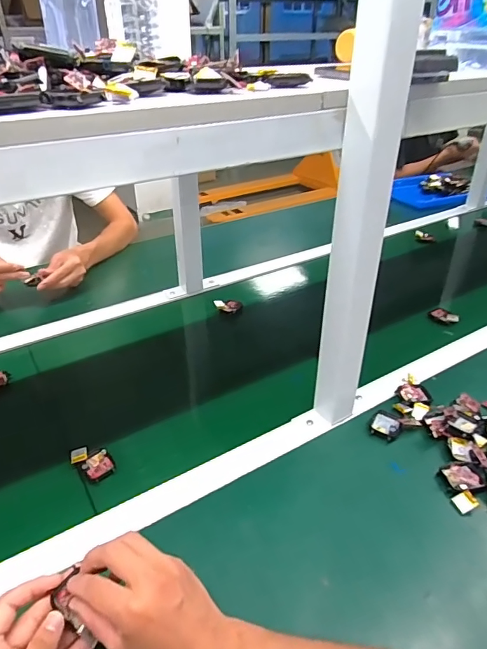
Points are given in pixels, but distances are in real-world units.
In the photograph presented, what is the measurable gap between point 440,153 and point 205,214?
1.638 metres

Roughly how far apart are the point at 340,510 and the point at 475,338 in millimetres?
1190

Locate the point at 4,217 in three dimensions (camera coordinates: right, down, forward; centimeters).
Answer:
(-55.9, -25.1, 100.6)

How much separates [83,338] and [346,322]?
499 millimetres

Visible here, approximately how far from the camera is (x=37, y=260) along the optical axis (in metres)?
1.105

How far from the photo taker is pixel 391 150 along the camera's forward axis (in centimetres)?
42.6

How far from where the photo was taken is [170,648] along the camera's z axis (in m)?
0.334

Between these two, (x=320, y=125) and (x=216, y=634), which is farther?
(x=320, y=125)

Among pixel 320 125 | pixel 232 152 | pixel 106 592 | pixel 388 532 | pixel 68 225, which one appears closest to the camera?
pixel 106 592

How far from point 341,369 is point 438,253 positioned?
4.040 ft

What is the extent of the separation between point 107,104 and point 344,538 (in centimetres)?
47.6

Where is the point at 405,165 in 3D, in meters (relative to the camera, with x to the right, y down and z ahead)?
(0.600, -0.592, 1.642)

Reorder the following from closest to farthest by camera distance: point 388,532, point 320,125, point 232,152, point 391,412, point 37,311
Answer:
1. point 232,152
2. point 320,125
3. point 388,532
4. point 391,412
5. point 37,311

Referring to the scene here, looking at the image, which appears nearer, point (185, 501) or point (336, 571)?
point (336, 571)

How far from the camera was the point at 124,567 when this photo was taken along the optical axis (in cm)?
35.4

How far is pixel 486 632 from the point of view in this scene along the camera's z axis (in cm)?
42.3

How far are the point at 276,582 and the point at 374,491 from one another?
0.161 meters

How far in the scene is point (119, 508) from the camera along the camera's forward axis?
0.512 m

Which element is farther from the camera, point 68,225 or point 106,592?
point 68,225

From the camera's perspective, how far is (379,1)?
1.190 ft

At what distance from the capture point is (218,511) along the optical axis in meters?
0.499

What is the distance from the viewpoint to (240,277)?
2.992 feet

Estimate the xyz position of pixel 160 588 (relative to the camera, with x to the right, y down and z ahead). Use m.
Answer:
(-0.063, 0.201, 0.344)
